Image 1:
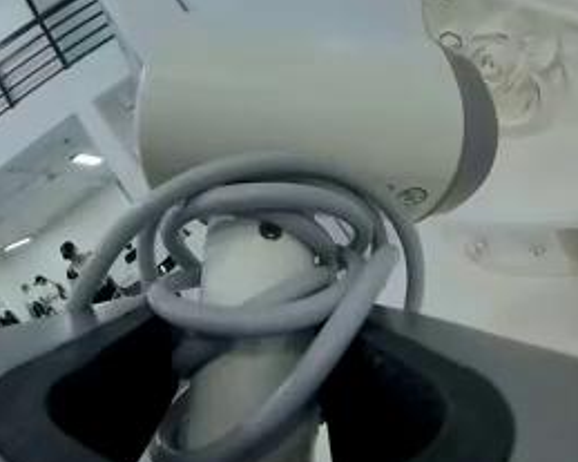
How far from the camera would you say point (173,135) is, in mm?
Approximately 95 millimeters.
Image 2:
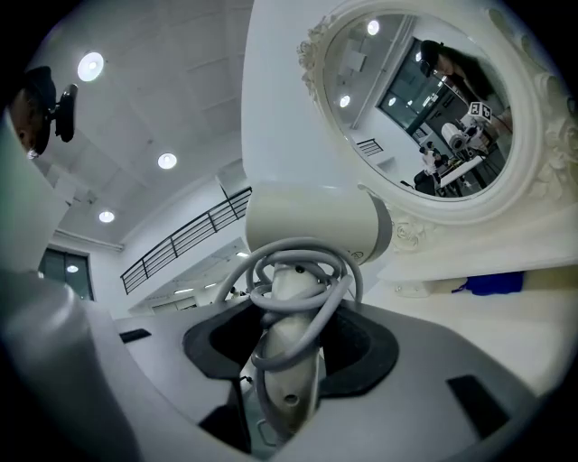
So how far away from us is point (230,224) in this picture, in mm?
That's 3600 millimeters.
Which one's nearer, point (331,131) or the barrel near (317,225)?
It's the barrel near (317,225).
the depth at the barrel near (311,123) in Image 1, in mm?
Somewhere near 96 millimeters.
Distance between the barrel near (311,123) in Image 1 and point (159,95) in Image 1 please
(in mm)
The distance is about 47 millimeters.
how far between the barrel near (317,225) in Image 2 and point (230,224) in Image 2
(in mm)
Roughly 3892 millimeters in a straight line.
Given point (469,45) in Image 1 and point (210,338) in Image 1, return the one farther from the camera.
The farther one is point (469,45) in Image 1.
